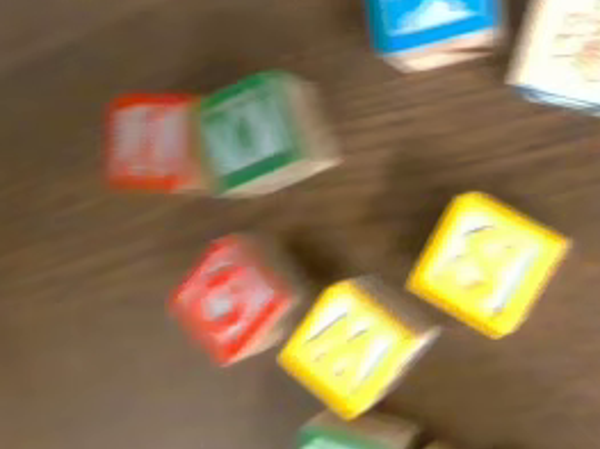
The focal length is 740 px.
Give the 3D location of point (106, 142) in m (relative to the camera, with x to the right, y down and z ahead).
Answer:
(-0.076, -0.032, 0.289)

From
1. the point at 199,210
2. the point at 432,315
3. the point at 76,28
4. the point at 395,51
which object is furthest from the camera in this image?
the point at 76,28

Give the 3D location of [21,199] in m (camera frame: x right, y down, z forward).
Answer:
(-0.117, -0.010, 0.306)

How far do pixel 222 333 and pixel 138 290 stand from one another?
6.3 cm

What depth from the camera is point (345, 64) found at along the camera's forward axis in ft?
0.82

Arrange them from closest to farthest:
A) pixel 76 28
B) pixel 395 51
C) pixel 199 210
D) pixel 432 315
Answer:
pixel 395 51
pixel 432 315
pixel 199 210
pixel 76 28

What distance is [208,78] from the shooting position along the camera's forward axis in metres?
0.27

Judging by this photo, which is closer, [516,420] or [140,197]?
[516,420]

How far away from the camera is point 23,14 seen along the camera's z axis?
30.5cm

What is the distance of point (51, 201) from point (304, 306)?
4.79 inches

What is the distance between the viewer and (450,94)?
0.781ft

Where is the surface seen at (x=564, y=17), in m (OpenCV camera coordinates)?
(0.068, -0.053, 0.196)

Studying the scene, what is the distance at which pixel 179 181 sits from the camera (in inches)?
9.47

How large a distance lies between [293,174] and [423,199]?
43 mm

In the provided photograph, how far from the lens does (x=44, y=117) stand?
11.86 inches

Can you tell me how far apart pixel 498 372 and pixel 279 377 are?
7.6 cm

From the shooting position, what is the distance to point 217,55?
0.27 m

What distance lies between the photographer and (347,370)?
219mm

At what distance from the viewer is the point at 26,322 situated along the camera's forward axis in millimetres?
307

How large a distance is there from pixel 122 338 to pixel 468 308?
5.69 inches

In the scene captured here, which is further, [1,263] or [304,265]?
[1,263]

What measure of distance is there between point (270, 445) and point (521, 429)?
8.8cm
